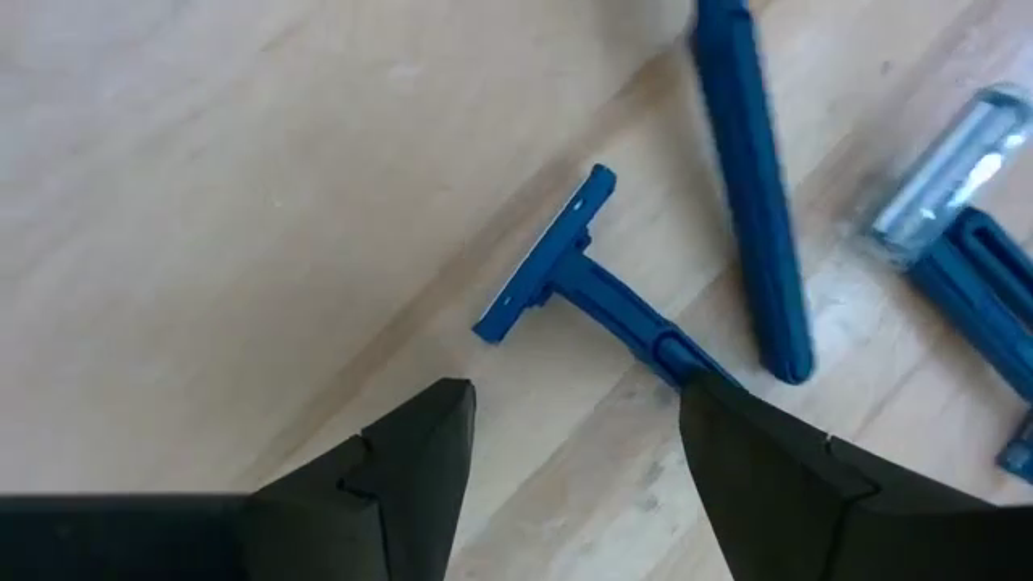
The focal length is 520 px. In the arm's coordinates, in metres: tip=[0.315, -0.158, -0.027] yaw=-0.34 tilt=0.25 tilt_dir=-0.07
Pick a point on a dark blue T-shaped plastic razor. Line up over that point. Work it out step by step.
Dark blue T-shaped plastic razor: at (601, 297)
Where the gripper would land: (569, 387)
Offset right in the image ~ -0.001 m
Offset up in the image ~ 0.024 m
Image right, in the arm's axes = (cos(yaw), sin(yaw)) = (cos(-0.34), sin(-0.34)) = (0.943, -0.333)
Image up, in the arm's axes = (-sin(yaw), cos(yaw)) = (0.333, 0.943)
Move = offset right * image right + offset up * image up = -0.001 * (0.943, -0.333) + 0.024 * (0.333, 0.943) = (0.007, 0.023) m
Target = tip + move = (0.315, -0.158) + (0.007, 0.023) = (0.322, -0.135) m
Distance to move = sqrt(0.007**2 + 0.023**2) = 0.024 m
Lined up already (within 0.02 m)? 0.024 >= 0.02, so no
